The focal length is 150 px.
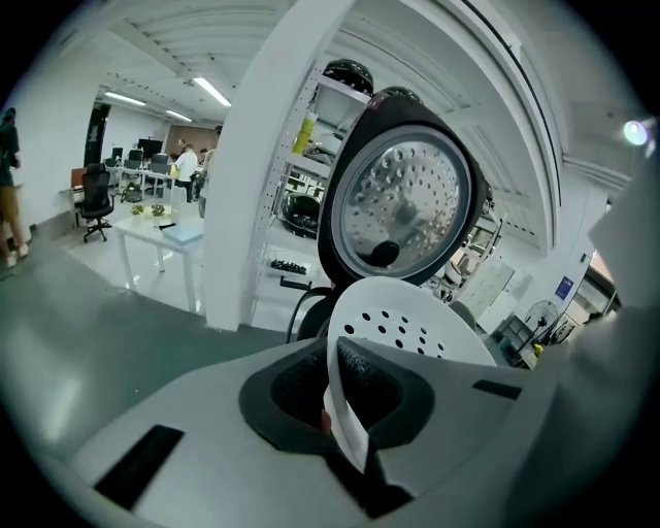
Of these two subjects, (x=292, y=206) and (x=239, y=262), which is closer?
(x=239, y=262)

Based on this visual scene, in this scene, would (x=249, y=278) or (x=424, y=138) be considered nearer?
(x=424, y=138)

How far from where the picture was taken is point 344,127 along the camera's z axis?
0.982 m

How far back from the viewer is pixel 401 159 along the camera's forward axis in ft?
0.517

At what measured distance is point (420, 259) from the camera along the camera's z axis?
0.266 m

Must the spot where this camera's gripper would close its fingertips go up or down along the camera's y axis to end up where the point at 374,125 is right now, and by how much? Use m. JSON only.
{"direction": "up", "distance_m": 0.197}

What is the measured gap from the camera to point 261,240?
2.725ft

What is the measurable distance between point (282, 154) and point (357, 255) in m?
0.690

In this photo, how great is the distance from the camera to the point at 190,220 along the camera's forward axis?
1046 millimetres

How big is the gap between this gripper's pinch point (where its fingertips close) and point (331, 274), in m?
0.125

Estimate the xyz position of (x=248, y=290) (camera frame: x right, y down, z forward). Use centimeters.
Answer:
(-54.1, 16.9, 95.8)

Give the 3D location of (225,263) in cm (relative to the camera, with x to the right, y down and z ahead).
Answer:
(-54.0, -0.7, 72.0)

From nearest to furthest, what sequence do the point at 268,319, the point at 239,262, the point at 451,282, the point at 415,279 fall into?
the point at 415,279
the point at 239,262
the point at 268,319
the point at 451,282

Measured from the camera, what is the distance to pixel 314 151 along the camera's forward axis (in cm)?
71.3

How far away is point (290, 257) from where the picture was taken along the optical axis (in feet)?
4.826

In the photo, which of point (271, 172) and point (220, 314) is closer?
point (271, 172)

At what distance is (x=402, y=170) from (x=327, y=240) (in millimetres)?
132

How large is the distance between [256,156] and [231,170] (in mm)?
120

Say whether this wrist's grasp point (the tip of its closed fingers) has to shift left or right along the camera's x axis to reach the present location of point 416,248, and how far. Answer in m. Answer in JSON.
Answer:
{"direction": "right", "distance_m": 0.143}

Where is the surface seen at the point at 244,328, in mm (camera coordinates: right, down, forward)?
(-635, 478, 1039)

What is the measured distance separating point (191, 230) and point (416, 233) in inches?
54.87

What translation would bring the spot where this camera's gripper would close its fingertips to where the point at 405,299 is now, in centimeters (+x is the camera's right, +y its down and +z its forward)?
(7.4, -1.6, 4.7)

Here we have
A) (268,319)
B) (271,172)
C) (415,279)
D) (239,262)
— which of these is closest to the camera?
(415,279)

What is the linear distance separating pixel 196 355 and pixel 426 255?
1266 millimetres

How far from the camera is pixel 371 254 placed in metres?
0.240

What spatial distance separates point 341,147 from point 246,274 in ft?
3.007

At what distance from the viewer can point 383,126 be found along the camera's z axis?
0.127 metres
